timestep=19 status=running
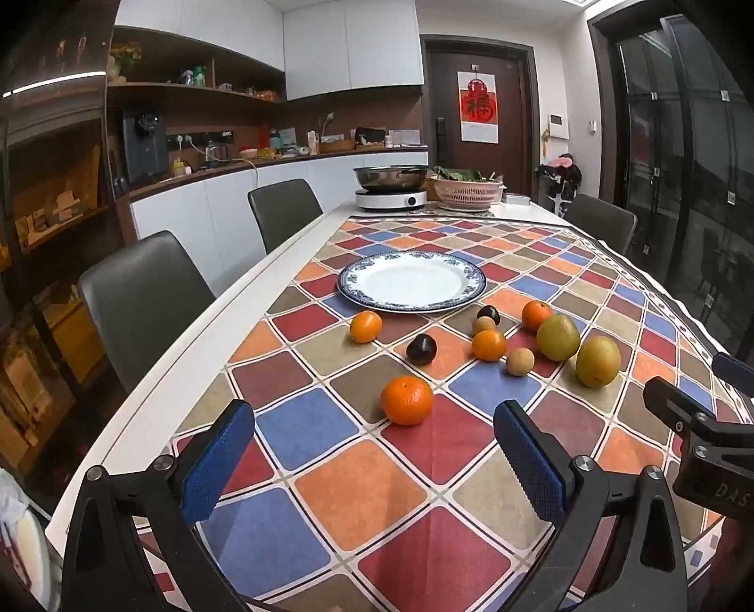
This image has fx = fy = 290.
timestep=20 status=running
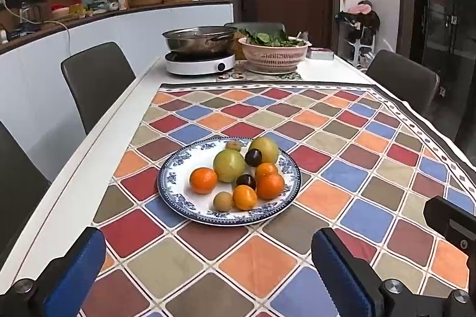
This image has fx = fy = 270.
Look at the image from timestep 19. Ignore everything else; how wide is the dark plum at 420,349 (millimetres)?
28 millimetres or so.

